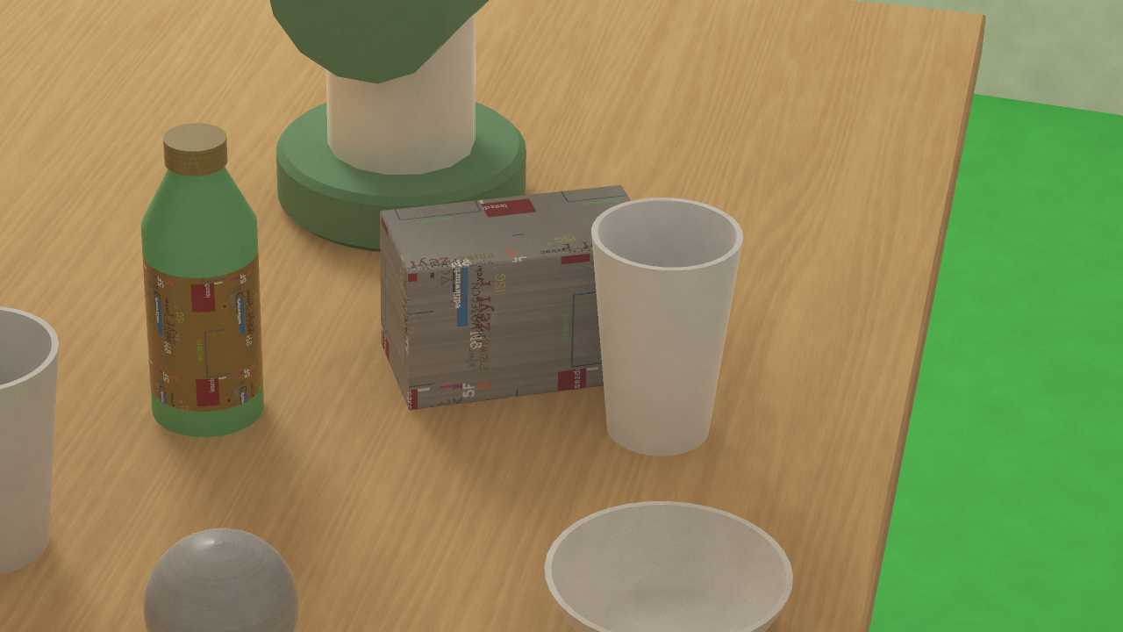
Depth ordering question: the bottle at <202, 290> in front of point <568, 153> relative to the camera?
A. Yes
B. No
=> A
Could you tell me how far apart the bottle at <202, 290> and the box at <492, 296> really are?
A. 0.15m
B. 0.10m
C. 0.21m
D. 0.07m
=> A
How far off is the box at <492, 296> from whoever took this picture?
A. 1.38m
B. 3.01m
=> A
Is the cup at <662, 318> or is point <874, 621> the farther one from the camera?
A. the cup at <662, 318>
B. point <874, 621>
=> B
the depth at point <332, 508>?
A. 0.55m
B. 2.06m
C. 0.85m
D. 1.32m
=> D
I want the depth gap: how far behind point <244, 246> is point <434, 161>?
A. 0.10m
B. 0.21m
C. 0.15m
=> B
